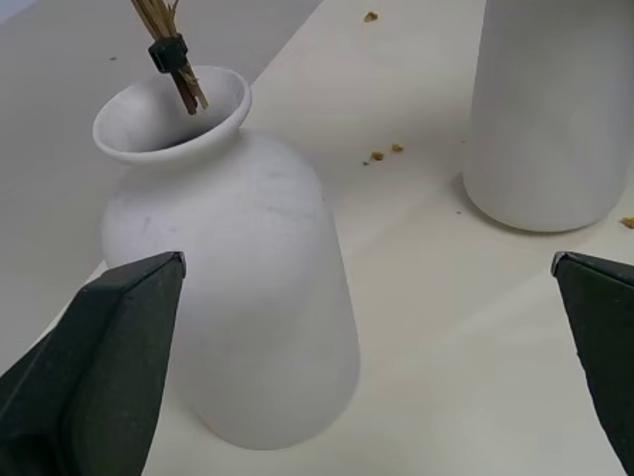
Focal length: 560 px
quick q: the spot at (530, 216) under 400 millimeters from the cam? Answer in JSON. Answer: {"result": true}
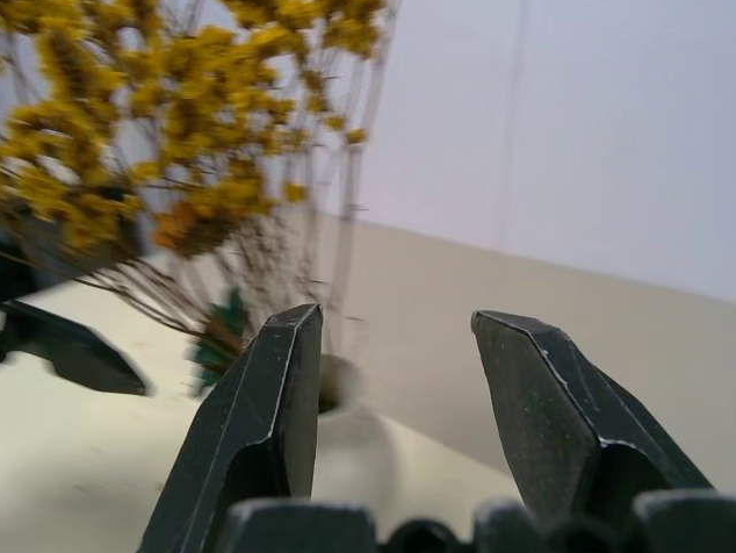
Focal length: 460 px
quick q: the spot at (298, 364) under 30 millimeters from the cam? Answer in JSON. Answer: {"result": false}
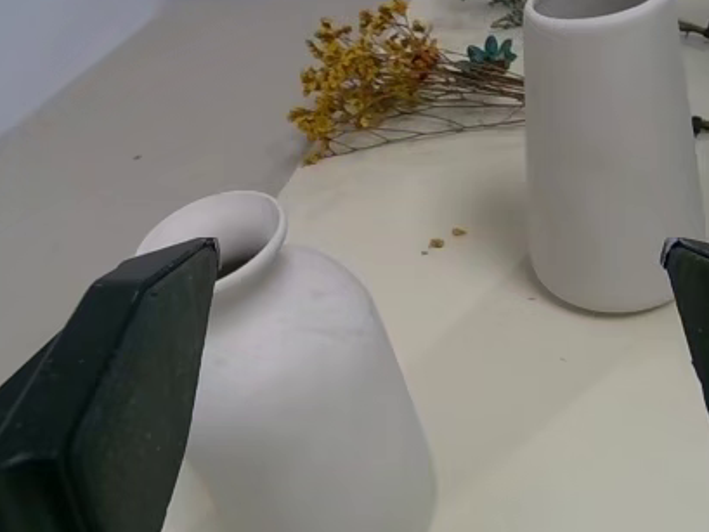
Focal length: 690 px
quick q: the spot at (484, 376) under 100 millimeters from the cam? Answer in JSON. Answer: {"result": false}
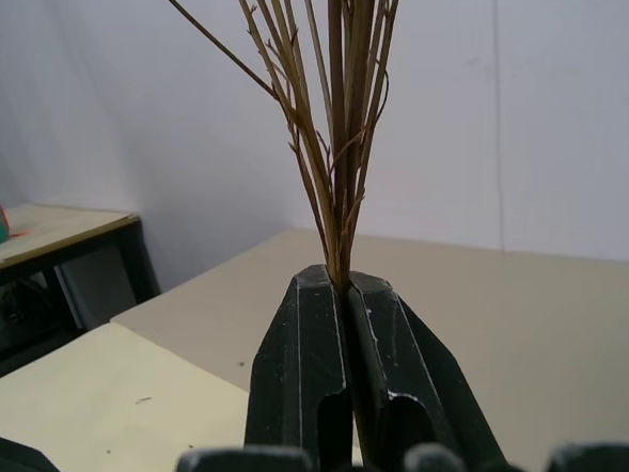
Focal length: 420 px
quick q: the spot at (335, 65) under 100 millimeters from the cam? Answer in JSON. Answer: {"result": true}
